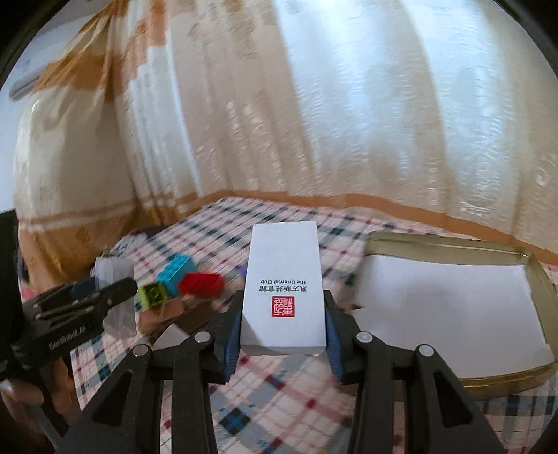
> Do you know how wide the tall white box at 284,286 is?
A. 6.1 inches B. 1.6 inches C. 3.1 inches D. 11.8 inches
B. 1.6 inches
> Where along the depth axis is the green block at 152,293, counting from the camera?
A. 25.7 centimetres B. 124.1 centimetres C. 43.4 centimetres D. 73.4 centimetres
A. 25.7 centimetres
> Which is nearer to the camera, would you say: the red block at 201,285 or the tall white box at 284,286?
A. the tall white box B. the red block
A. the tall white box
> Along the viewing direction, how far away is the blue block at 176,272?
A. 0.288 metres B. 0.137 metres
A. 0.288 metres
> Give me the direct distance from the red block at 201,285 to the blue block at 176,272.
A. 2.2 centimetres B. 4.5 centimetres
B. 4.5 centimetres
